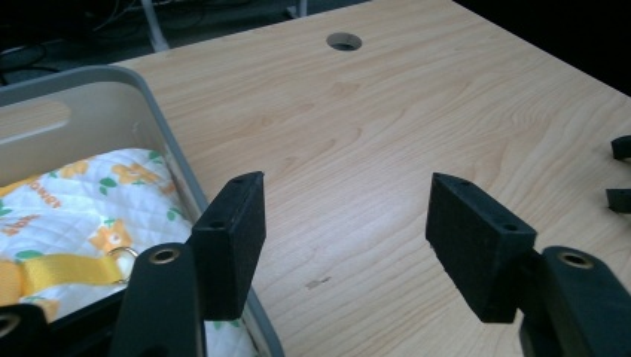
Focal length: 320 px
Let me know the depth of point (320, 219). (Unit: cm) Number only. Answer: 26.9
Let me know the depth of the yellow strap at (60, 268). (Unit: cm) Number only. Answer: 17.7
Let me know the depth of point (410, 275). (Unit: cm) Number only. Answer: 24.4
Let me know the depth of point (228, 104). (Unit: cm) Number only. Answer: 35.0
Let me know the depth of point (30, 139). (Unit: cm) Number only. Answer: 23.6
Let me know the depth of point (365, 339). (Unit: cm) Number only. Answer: 21.4
